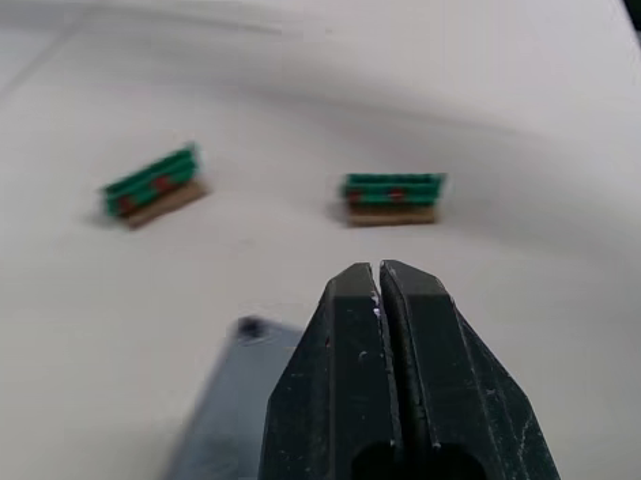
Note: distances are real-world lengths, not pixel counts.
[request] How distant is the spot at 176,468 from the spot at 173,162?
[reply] 15.4 cm
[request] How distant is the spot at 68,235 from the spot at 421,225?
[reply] 15.8 cm
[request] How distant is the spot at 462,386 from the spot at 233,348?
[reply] 8.4 cm
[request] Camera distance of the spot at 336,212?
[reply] 25.1 cm
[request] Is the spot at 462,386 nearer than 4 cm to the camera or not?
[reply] no
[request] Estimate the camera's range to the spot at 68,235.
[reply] 23.1 cm
